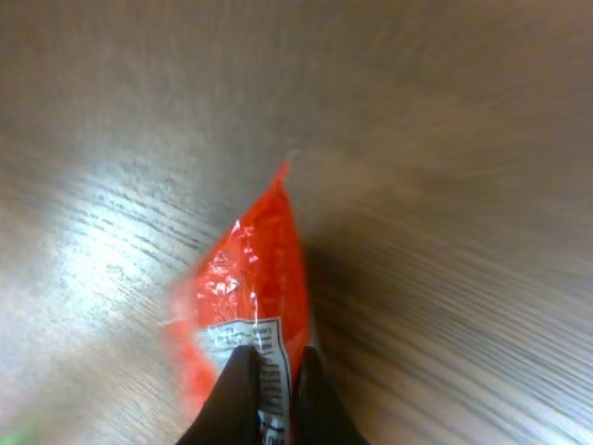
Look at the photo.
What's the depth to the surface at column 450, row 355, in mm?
approximately 140 mm

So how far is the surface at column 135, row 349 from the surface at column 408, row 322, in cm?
approximately 13.9 cm

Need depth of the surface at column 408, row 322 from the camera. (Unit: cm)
approximately 14.3 cm

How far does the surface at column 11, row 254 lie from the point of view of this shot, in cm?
approximately 22.6 cm

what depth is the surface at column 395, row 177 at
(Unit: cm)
approximately 13.4 cm

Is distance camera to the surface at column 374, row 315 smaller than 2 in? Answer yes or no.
no

